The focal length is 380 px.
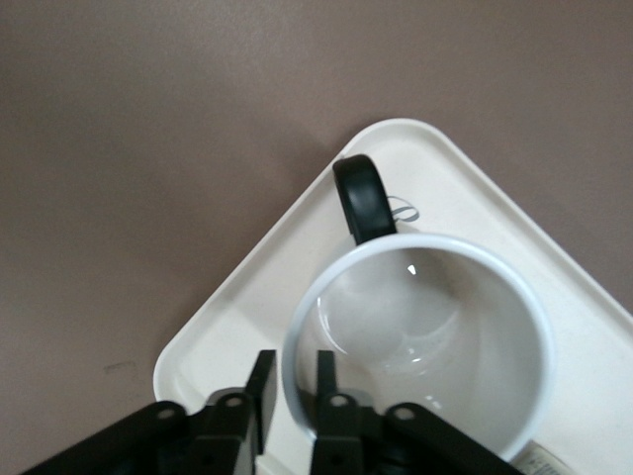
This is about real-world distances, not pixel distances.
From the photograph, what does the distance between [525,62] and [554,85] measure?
0.064 feet

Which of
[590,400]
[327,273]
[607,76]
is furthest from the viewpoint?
[590,400]

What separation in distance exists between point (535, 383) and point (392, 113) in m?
0.144

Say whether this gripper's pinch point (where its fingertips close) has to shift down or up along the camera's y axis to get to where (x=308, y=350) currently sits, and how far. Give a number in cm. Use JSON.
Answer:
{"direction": "up", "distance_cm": 2.1}

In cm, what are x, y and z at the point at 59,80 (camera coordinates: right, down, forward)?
(-14.2, -8.8, 20.8)

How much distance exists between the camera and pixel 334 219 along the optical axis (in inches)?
8.22

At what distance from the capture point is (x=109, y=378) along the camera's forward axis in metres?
0.229

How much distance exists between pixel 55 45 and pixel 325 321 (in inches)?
8.27

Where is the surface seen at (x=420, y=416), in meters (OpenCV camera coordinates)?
(0.029, 0.050, 0.109)

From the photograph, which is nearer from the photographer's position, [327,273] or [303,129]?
[327,273]

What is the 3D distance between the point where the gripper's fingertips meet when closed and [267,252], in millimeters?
76

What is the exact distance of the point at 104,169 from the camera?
213mm

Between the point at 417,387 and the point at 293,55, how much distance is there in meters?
0.190

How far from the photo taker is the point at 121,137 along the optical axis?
21.1 centimetres

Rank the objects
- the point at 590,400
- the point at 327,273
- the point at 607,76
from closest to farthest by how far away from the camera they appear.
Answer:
the point at 327,273, the point at 607,76, the point at 590,400

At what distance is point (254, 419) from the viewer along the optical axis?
119 millimetres

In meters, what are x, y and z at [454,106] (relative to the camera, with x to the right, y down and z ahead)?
(0.072, -0.072, 0.204)

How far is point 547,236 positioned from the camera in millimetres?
208

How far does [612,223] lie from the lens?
21.0 cm

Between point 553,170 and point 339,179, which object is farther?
point 553,170

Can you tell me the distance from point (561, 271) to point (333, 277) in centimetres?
15.7

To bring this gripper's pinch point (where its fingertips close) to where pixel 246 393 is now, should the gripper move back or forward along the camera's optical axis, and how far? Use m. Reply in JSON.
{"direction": "back", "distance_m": 0.039}

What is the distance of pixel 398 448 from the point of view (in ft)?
0.345

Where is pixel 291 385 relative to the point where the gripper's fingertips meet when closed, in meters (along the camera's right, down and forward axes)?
(0.001, -0.015, -0.038)

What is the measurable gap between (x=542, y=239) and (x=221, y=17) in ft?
0.690

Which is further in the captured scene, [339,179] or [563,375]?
[563,375]

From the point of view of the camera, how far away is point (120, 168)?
8.38 inches
